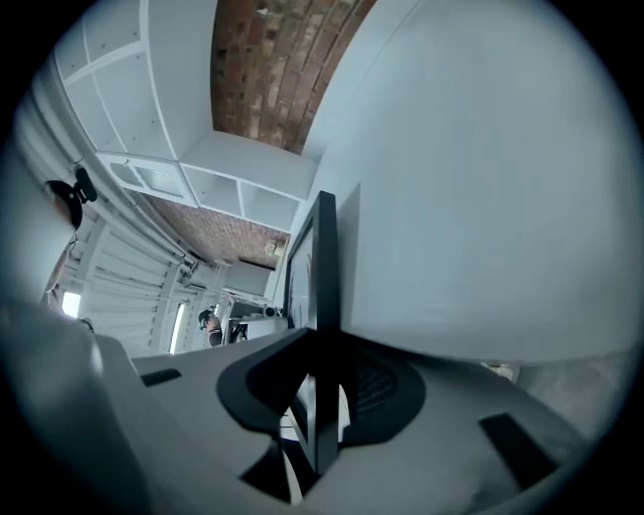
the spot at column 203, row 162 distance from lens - 40.9 centimeters
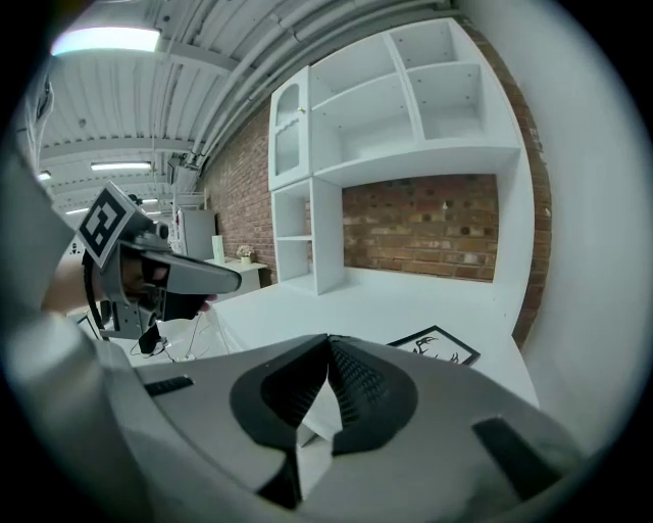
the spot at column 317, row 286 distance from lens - 66.0 centimeters
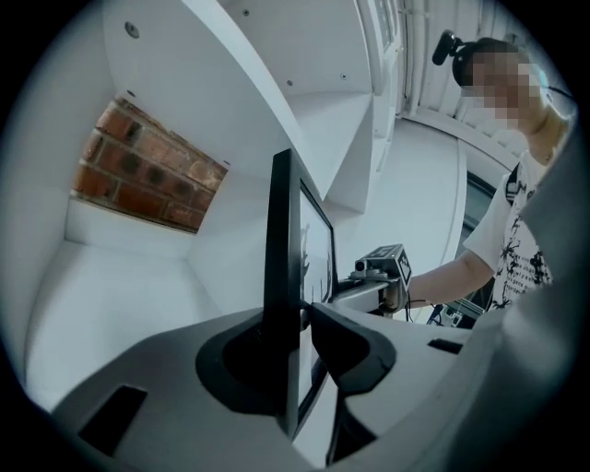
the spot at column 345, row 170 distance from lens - 53.0 centimeters
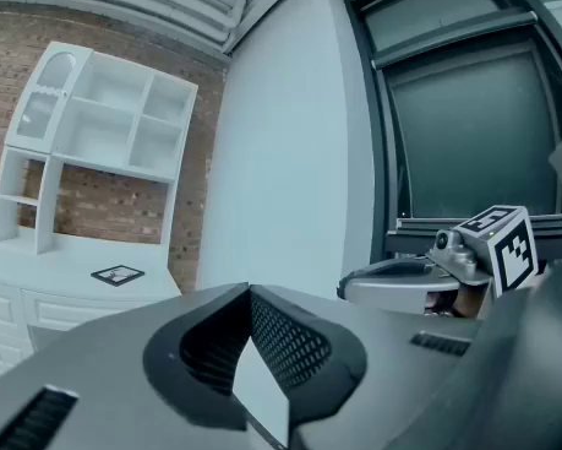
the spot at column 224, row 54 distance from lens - 124.9 centimeters
